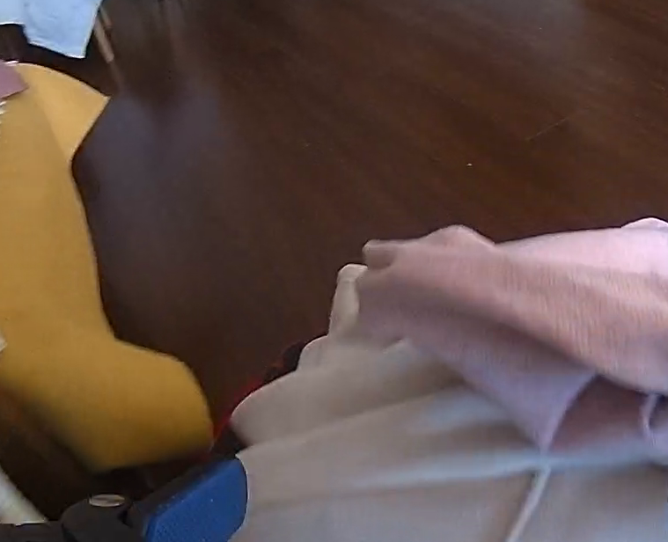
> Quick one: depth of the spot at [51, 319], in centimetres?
about 41.6 cm
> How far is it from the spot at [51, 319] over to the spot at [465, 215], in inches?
about 27.3 in
